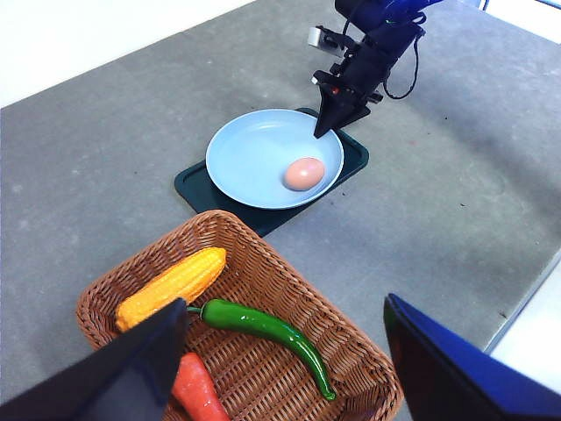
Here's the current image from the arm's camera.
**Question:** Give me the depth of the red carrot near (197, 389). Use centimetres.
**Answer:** 37.5 cm

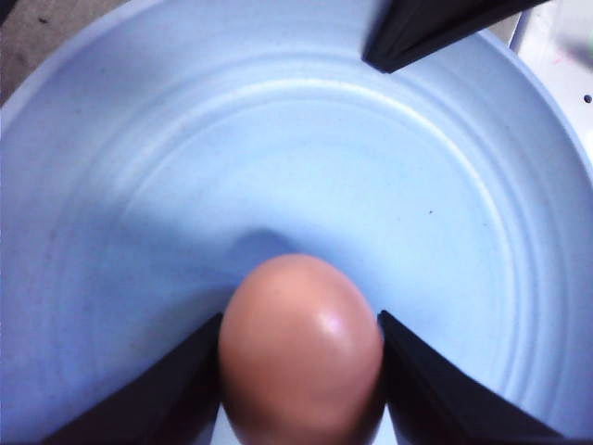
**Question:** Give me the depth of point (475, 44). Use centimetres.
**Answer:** 15.6 cm

